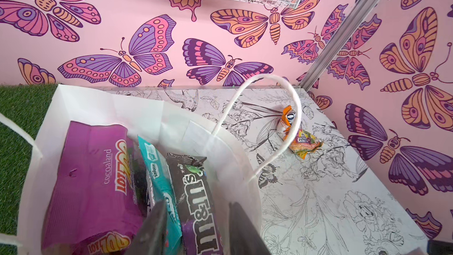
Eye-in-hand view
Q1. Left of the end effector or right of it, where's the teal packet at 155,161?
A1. left

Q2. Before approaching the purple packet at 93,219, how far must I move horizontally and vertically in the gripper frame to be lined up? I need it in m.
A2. 0.089 m left, then 0.070 m down

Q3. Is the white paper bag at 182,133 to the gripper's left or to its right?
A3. left

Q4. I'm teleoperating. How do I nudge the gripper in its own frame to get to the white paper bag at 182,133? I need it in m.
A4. 0.021 m left, then 0.057 m down, then 0.144 m forward

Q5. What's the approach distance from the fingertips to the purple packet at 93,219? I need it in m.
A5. 0.043 m

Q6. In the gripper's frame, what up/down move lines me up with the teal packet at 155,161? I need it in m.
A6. 0.083 m down

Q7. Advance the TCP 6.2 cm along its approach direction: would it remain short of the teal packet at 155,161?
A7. yep

